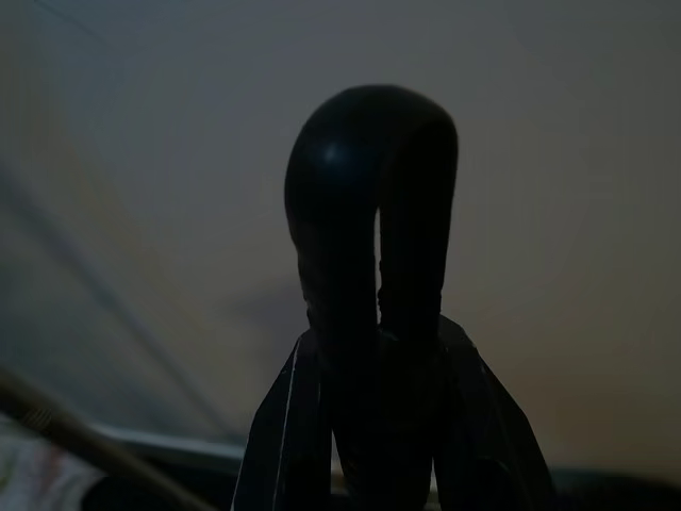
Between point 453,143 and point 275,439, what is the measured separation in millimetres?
51

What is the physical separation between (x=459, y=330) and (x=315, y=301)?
0.122 feet

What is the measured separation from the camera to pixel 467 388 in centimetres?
7.2

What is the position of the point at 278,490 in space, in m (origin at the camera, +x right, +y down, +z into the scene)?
(-0.009, 0.033, 0.059)

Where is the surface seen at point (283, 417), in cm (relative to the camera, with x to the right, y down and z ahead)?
(-0.9, 2.6, 6.8)

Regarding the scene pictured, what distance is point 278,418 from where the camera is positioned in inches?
2.67

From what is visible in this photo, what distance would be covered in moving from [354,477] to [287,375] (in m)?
0.02

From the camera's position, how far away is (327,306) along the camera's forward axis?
5.9cm

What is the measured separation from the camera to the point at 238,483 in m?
0.06

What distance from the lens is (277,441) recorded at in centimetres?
6.5

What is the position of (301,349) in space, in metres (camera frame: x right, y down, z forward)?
(-0.007, 0.018, 0.079)

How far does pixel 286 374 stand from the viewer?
7.5 centimetres

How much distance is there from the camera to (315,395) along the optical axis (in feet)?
0.23

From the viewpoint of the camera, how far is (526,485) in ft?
0.20

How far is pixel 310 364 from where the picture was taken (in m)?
0.08
